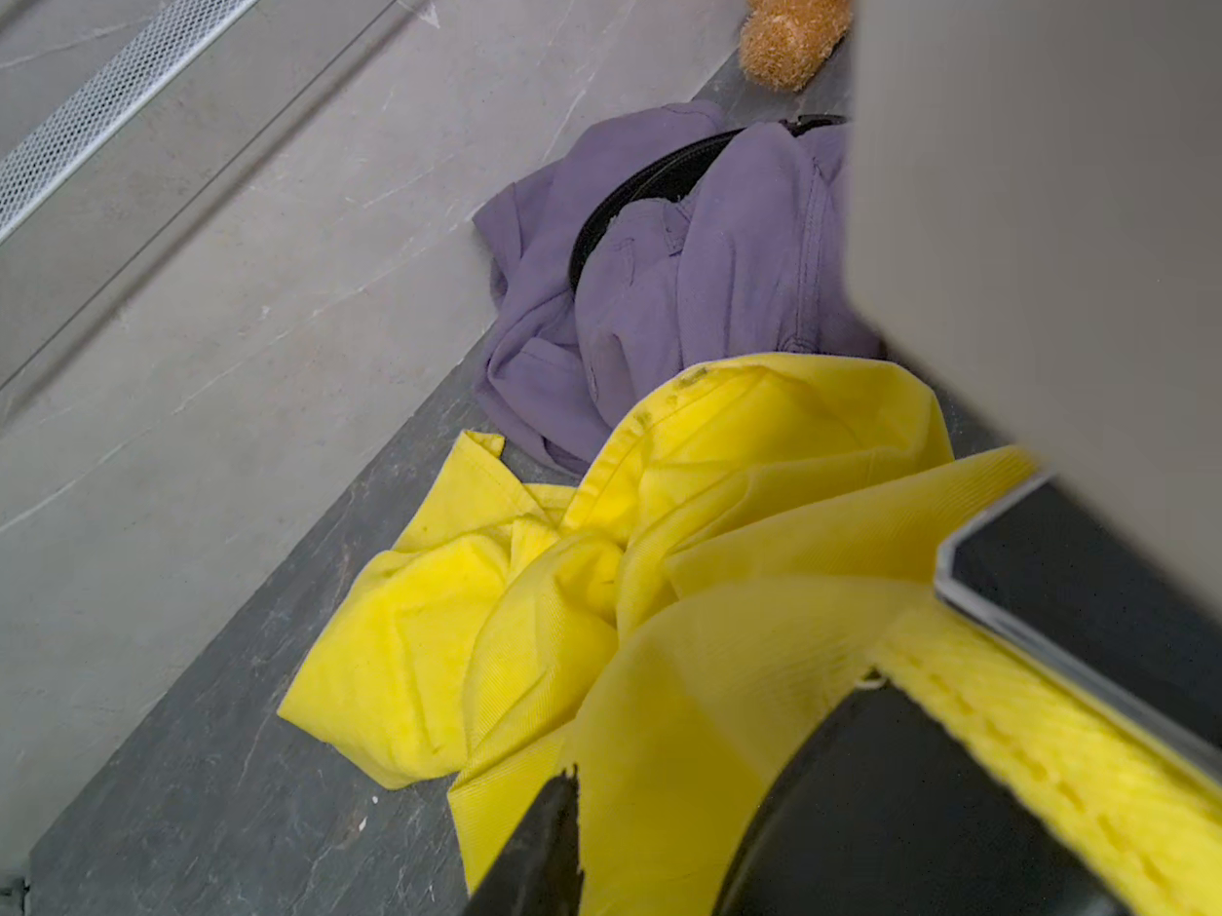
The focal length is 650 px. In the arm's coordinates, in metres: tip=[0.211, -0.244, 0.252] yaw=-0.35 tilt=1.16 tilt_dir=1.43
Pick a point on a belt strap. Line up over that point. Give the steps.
Belt strap: at (876, 898)
Going straight down, the gripper lands at: (947, 908)
Gap right in the image ~ 0.031 m, after correcting for the viewing angle (in raw pixels, the point is left of the landing spot)
Gap up in the image ~ -0.013 m
Image right, in the arm's axes = (cos(yaw), sin(yaw)) = (cos(-0.35), sin(-0.35)) = (0.939, -0.343)
Image up, in the arm's axes = (-sin(yaw), cos(yaw)) = (0.343, 0.939)
Move = gap right * image right + gap up * image up = 0.031 * (0.939, -0.343) + (-0.013) * (0.343, 0.939) = (0.025, -0.023) m
New position = tip + move = (0.211, -0.244) + (0.025, -0.023) = (0.236, -0.267) m
Length of the move = sqrt(0.025**2 + (-0.023)**2) = 0.034 m
Lined up already (within 0.02 m)? 0.034 >= 0.02, so no
